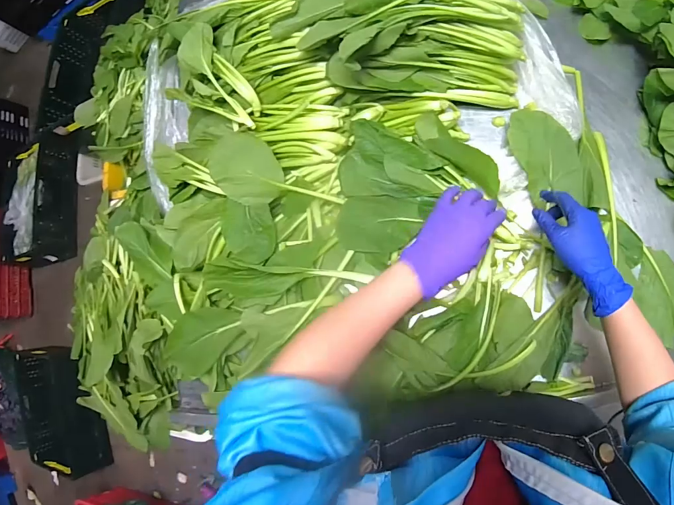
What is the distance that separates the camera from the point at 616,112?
0.50m

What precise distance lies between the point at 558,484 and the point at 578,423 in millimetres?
101

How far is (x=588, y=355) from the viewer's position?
0.48 metres

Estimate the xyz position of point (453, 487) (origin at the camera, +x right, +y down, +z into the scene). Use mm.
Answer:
(69, 138, 204)

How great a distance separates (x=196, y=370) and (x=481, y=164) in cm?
52.2

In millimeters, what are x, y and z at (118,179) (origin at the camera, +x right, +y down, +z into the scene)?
(-593, -205, 985)

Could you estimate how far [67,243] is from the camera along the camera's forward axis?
1614 mm

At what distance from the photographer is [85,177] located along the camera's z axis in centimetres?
138.7

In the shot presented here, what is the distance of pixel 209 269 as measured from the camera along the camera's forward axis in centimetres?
57.7

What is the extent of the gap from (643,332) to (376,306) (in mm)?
287

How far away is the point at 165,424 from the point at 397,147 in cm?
79.9

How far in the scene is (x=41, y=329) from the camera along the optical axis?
6.419 ft

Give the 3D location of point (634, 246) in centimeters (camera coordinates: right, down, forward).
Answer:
(42.7, -1.5, 47.2)

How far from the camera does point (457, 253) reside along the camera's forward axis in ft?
1.37

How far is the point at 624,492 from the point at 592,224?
30.5 cm

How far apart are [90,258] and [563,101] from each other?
3.350ft

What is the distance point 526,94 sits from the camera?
0.54 m

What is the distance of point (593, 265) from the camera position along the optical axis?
375 millimetres
